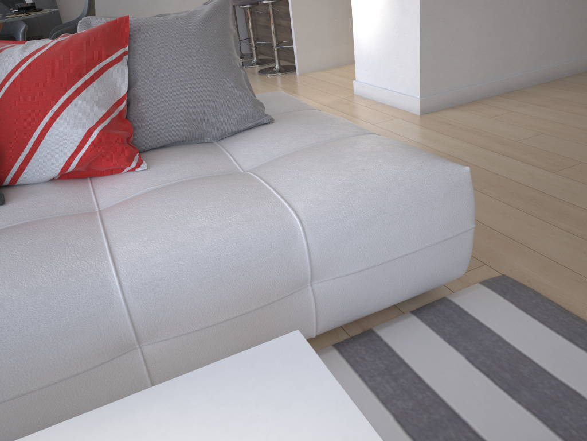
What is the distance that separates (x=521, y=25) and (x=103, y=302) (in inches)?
124

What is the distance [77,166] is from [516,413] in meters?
1.28

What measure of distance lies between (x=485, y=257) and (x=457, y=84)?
183 centimetres

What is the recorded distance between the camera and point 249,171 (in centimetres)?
143

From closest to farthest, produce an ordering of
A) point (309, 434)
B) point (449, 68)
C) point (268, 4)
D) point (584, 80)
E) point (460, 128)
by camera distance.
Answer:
point (309, 434) → point (460, 128) → point (449, 68) → point (584, 80) → point (268, 4)

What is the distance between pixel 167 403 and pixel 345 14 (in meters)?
4.47

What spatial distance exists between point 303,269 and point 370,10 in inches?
103

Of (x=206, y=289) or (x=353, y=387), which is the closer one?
(x=206, y=289)

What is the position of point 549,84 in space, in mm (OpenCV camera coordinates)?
(1703, -902, 3383)

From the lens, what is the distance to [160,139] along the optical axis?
5.27ft

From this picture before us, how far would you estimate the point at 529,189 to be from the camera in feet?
6.75

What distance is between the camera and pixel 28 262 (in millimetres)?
1063

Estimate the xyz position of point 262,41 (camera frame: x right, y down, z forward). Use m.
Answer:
(-0.34, -1.99, 5.67)

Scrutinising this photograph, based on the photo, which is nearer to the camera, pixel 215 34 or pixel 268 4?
pixel 215 34

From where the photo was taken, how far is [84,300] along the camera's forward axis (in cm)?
101

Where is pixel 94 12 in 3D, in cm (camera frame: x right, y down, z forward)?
(-170, -178, 436)

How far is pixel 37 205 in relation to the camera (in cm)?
135

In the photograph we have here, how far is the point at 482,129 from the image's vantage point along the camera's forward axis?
2752mm

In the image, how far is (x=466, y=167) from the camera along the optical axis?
132 centimetres

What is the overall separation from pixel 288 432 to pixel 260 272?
56 centimetres

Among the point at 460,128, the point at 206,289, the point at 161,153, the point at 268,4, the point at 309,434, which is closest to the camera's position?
the point at 309,434

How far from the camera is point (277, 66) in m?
4.80
